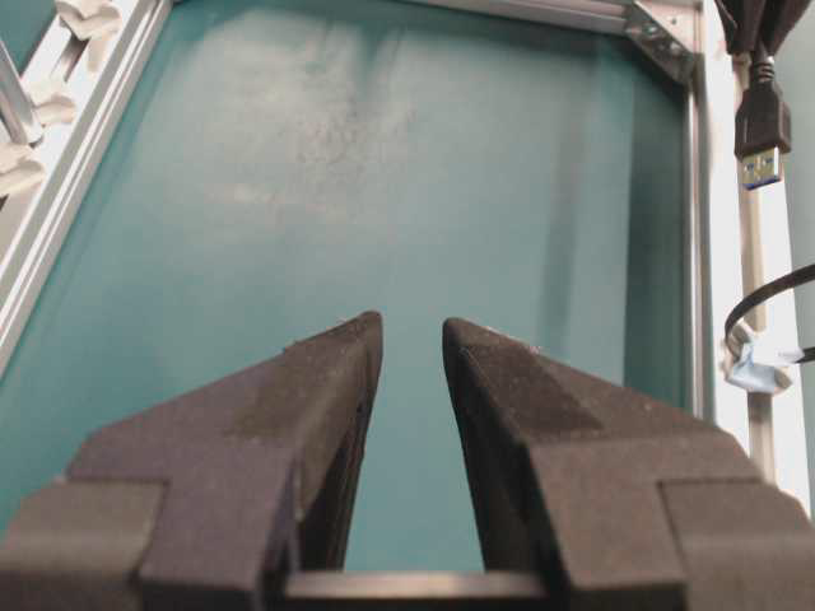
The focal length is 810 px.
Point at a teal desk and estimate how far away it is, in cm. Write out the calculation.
Pixel: (382, 192)
Endpoints: (64, 249), (681, 320)
Span in pixels = √((681 - 64)² + (320 - 249)²) = 621 px
Real span ≈ 24.4 cm
Depth = focal length × real span / span in pixels = 810 × 24.4 / 621 = 31.8 cm
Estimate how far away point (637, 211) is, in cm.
34.3
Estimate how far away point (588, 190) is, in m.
0.347
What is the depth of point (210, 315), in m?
0.307
